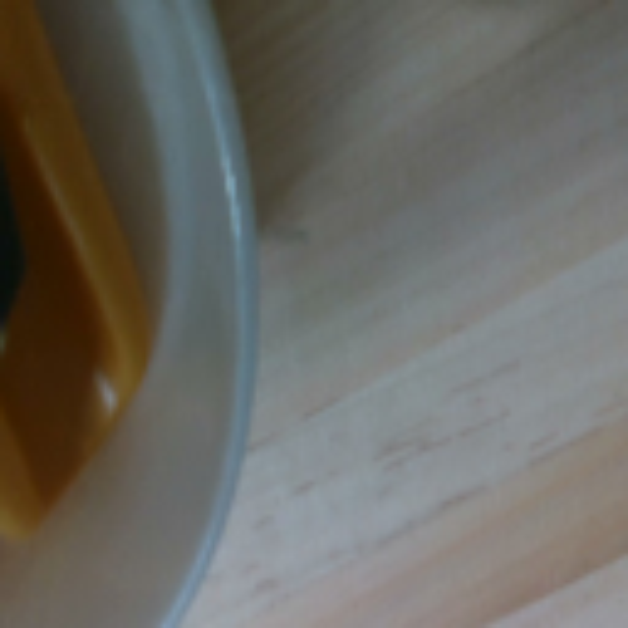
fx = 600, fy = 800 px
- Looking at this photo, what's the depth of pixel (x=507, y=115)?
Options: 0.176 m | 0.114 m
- 0.114 m
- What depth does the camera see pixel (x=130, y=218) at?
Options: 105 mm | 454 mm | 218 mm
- 105 mm
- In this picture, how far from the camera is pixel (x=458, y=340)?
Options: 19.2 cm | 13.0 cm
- 13.0 cm
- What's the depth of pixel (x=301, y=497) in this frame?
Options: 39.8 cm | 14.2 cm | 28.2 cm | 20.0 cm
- 14.2 cm
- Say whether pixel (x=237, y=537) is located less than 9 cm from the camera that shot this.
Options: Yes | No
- No
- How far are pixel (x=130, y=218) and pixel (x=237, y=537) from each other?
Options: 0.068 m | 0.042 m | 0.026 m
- 0.068 m
